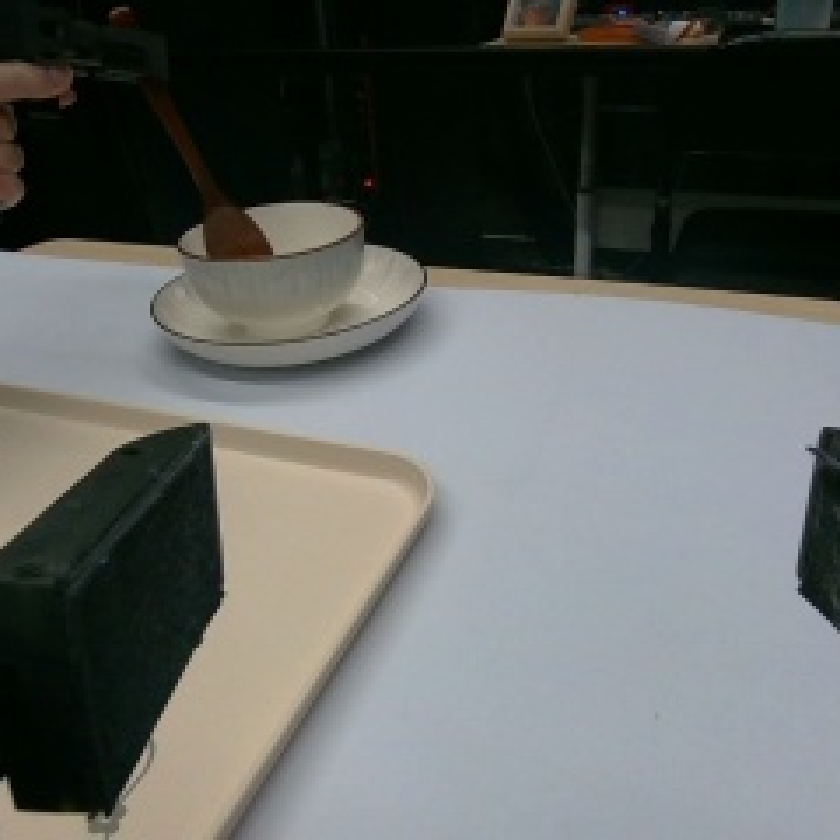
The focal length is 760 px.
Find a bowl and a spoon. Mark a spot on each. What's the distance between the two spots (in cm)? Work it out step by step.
Bowl: at (278, 295), depth ≈ 44.5 cm
Spoon: at (236, 239), depth ≈ 48.3 cm
Gap across the image ≈ 5.5 cm
Depth gap = 48.3 - 44.5 = 3.8 cm
Straight-line distance = √(gap across the image² + depth gap²) = √(5.5² + 3.8²) = 6.7 cm
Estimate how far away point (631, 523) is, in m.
0.327
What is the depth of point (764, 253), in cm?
123.4
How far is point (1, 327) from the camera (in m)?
0.550
